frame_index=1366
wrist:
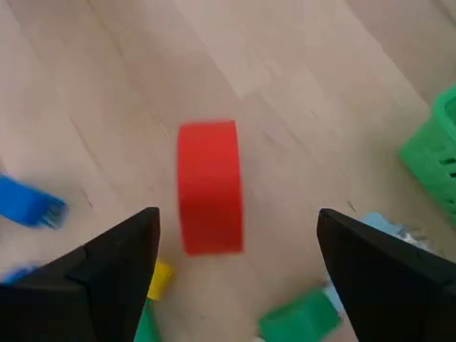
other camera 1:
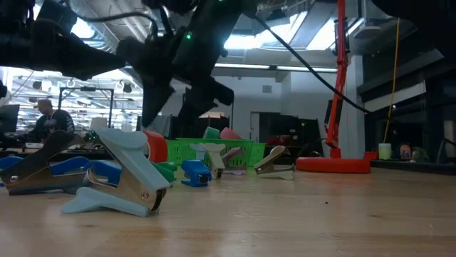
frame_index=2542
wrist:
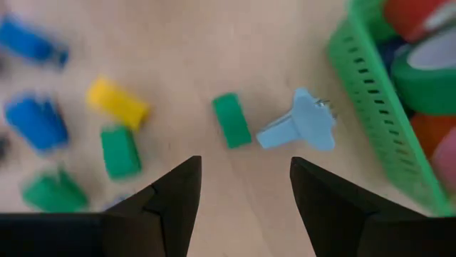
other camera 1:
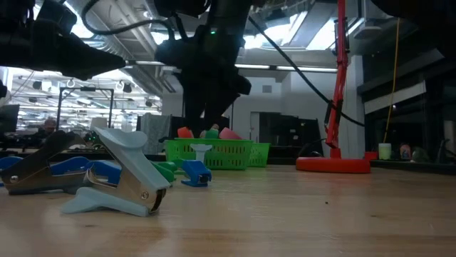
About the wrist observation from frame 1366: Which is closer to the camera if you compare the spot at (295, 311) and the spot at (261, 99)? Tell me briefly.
Should be the spot at (295, 311).
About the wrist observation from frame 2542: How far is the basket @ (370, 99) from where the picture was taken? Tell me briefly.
I'd say 0.149 metres.
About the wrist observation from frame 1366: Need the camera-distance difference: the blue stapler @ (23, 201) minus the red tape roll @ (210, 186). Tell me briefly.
Estimated 0.033 metres.
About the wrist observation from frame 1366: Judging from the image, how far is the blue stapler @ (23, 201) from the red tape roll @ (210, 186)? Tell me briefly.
approx 0.102 metres
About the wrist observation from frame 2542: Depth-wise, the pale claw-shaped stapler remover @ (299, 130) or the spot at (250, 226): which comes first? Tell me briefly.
The closer one is the pale claw-shaped stapler remover @ (299, 130).
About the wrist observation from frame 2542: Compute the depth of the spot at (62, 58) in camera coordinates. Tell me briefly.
Its depth is about 0.163 metres.
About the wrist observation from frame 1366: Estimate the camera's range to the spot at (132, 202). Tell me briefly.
The camera is 0.173 metres from the spot at (132, 202).
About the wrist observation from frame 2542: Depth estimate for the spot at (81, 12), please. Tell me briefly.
Estimated at 0.165 metres.
